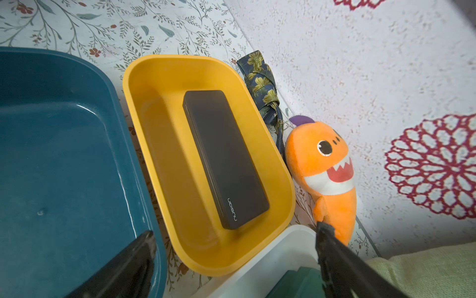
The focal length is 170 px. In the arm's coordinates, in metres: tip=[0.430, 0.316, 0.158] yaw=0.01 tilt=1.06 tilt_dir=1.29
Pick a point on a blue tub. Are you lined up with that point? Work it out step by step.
Blue tub: at (64, 154)
Going straight down, the gripper lands at: (187, 245)
Offset right in the image: about -0.145 m
Offset up in the image: about 0.078 m
Image right, in the arm's axes = (cos(yaw), sin(yaw)) = (cos(0.01), sin(0.01)) = (1.000, 0.010)
Image up, in the arm's axes = (-sin(yaw), cos(yaw)) = (-0.010, 1.000)
Move = offset right * image right + offset up * image up = -0.145 * (1.000, 0.010) + 0.078 * (-0.010, 1.000) = (-0.146, 0.077) m
New position = tip + move = (0.430, 0.316) + (-0.146, 0.077) = (0.284, 0.393) m
Length of the move = sqrt((-0.146)^2 + 0.077^2) = 0.165 m
Lined up (within 0.02 m)? 0.165 >= 0.02, so no
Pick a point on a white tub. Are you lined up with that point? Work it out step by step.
White tub: at (270, 247)
Going straight down, the gripper lands at: (187, 245)
Offset right in the image: about 0.077 m
Offset up in the image: about -0.002 m
Image right, in the arm's axes = (cos(yaw), sin(yaw)) = (cos(0.01), sin(0.01)) = (1.000, 0.010)
Image up, in the arm's axes = (-sin(yaw), cos(yaw)) = (-0.010, 1.000)
Move = offset right * image right + offset up * image up = 0.077 * (1.000, 0.010) + (-0.002) * (-0.010, 1.000) = (0.077, -0.001) m
New position = tip + move = (0.430, 0.316) + (0.077, -0.001) = (0.507, 0.315) m
Length of the move = sqrt(0.077^2 + (-0.001)^2) = 0.077 m
Lined up (within 0.02 m)? 0.077 >= 0.02, so no
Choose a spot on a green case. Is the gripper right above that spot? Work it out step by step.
Green case: at (296, 281)
Going straight down, the gripper lands at: (187, 245)
Offset right in the image: about 0.135 m
Offset up in the image: about -0.035 m
Image right, in the arm's axes = (cos(yaw), sin(yaw)) = (cos(0.01), sin(0.01)) = (1.000, 0.010)
Image up, in the arm's axes = (-sin(yaw), cos(yaw)) = (-0.010, 1.000)
Move = offset right * image right + offset up * image up = 0.135 * (1.000, 0.010) + (-0.035) * (-0.010, 1.000) = (0.135, -0.034) m
New position = tip + move = (0.430, 0.316) + (0.135, -0.034) = (0.565, 0.282) m
Length of the move = sqrt(0.135^2 + (-0.034)^2) = 0.139 m
Lined up (within 0.02 m)? 0.139 >= 0.02, so no
